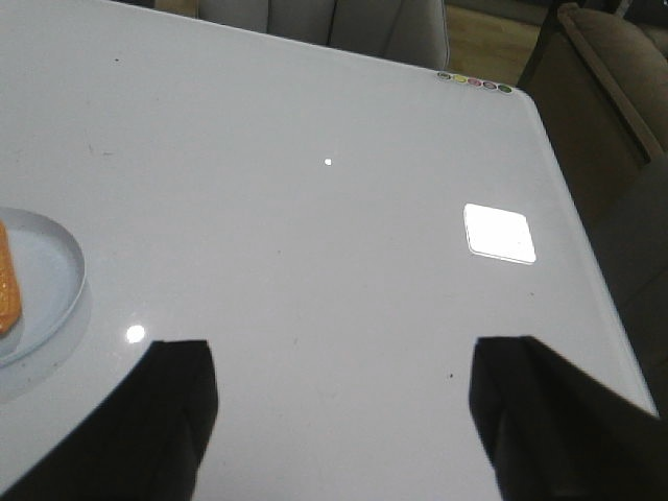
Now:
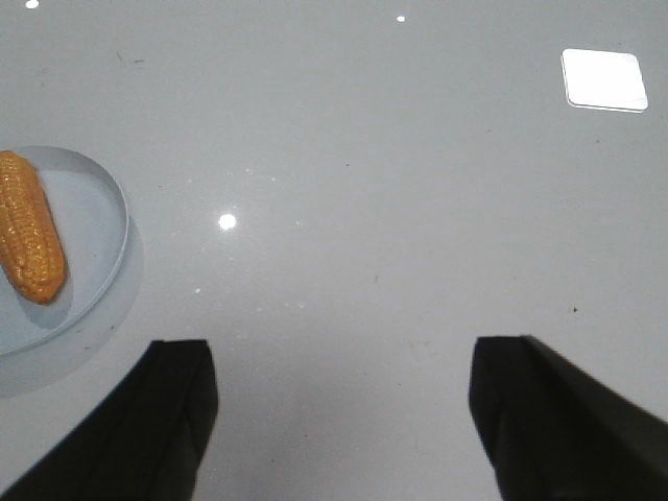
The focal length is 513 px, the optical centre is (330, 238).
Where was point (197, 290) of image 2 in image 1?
[136, 340]
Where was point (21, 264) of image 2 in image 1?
out of view
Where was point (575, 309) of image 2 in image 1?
[452, 375]
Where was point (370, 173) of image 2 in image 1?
[294, 260]
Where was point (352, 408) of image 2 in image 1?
[264, 445]
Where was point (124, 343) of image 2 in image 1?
[65, 379]
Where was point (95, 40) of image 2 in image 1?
[72, 133]
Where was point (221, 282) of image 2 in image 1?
[160, 334]
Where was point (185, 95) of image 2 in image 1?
[146, 184]
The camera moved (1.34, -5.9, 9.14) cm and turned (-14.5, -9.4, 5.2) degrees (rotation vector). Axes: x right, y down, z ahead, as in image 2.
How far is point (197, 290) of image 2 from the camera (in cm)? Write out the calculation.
Match in image 1: (136, 340)
Lens distortion: small
With the camera's turn undone = (136, 340) rotated by (14.5, 9.4, -5.2) degrees = (234, 219)
Parallax in y = 219 − 290 = -71 px
Pixels from centre = 219 − 238 = -19 px
Depth = (focal length × move down − pixels from centre × move ahead) ÷ parallax = (513 × (-5.9) − (-19) × 9.14) ÷ (-71) = (-3026.7 − (-173.66)) ÷ (-71) = -2853.04 ÷ (-71) = 40.2 cm
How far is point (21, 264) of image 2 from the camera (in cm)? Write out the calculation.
Match in image 1: out of view, so can't triangulate
Depth ≈ 36.5 cm
